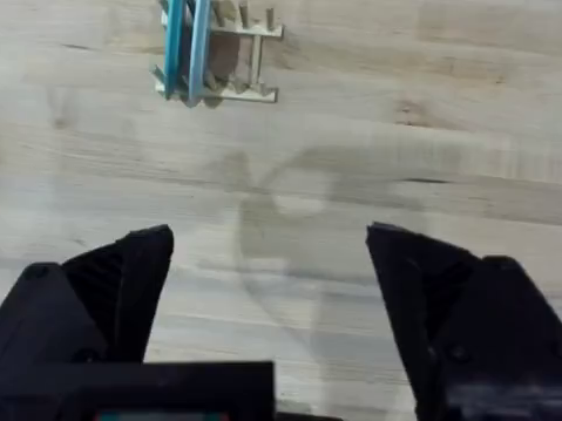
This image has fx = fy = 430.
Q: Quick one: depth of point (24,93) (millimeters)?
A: 456 mm.
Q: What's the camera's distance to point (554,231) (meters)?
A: 0.483 m from the camera.
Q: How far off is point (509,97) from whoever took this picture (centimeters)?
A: Depth: 47.2 cm.
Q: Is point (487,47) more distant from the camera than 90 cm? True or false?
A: False.
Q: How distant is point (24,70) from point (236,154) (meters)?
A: About 0.248 m, straight-line.
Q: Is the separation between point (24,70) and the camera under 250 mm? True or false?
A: False.
